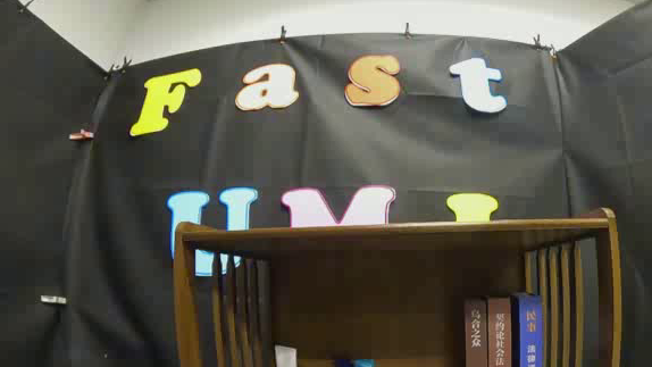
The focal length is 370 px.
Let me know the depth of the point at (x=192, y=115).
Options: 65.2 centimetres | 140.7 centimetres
140.7 centimetres
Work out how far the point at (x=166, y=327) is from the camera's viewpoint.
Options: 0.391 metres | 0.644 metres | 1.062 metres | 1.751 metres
1.062 metres
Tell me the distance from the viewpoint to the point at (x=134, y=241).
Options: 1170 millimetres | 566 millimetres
1170 millimetres
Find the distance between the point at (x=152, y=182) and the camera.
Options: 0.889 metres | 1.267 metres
1.267 metres
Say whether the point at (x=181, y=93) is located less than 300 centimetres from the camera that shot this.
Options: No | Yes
Yes
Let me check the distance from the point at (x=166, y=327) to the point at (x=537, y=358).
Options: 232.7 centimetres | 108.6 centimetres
108.6 centimetres
